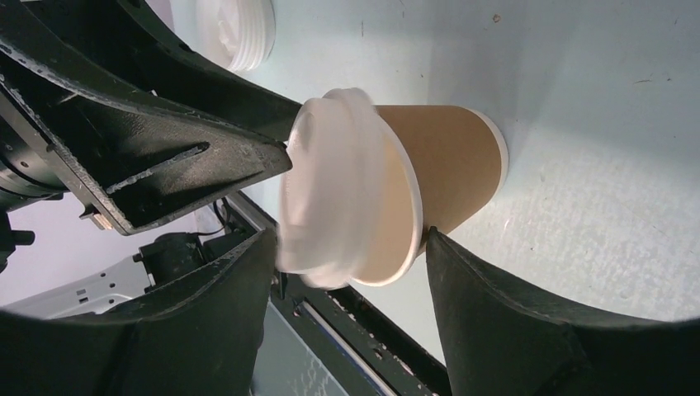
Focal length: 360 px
Work out whether the surface at column 574, row 87 or the surface at column 295, row 279 is the more distant one.
=> the surface at column 295, row 279
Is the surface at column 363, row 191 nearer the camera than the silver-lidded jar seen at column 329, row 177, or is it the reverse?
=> no silver-lidded jar visible
